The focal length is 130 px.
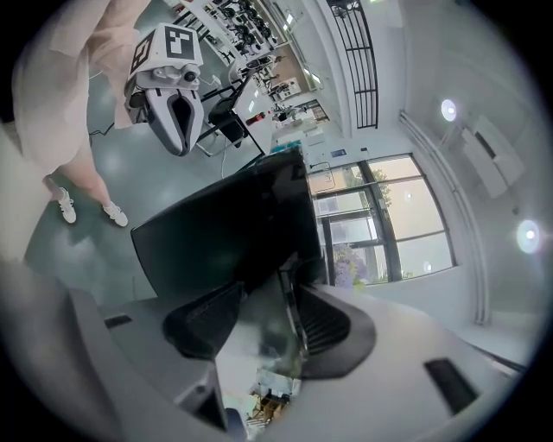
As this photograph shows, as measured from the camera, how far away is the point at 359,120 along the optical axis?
3.16 m

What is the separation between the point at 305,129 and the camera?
399.8 centimetres

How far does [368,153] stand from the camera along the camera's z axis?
317.5 cm

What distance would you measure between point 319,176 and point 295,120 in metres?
2.63

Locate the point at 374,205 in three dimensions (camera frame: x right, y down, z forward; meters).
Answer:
(2.733, -0.360, 2.855)

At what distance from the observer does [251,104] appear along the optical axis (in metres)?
1.26

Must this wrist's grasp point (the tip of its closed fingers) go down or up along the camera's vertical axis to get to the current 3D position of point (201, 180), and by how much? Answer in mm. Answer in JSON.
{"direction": "up", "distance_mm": 499}

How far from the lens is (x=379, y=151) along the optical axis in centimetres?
302.0

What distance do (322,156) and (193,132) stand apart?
14.825 ft

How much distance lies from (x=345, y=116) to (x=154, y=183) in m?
4.81

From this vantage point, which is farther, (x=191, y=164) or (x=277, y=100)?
(x=277, y=100)

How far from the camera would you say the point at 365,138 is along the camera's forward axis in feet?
10.91

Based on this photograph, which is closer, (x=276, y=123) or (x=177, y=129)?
(x=177, y=129)

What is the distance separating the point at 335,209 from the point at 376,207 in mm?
1085

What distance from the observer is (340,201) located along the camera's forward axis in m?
3.35

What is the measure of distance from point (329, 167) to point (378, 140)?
1.97 m

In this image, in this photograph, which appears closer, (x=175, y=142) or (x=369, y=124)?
(x=175, y=142)

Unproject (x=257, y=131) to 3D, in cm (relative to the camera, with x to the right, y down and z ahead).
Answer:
(-13.1, -95.5, 126.5)

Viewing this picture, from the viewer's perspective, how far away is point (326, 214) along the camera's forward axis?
3422mm

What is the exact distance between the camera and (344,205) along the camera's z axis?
325.9 centimetres

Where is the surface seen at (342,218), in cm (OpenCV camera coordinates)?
(191.4, 0.1, 316.5)

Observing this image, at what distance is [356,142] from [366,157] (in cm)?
71.6

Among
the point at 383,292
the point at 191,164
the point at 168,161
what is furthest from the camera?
the point at 383,292

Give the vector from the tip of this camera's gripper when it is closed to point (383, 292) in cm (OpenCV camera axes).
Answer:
(239.3, 149.8, 190.1)

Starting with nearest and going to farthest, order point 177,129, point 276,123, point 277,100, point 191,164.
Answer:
point 177,129
point 191,164
point 276,123
point 277,100

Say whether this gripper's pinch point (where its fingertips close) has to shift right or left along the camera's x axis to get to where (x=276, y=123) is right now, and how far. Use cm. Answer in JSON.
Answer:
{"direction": "right", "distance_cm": 26.8}

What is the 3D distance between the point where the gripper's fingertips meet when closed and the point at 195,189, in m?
1.49
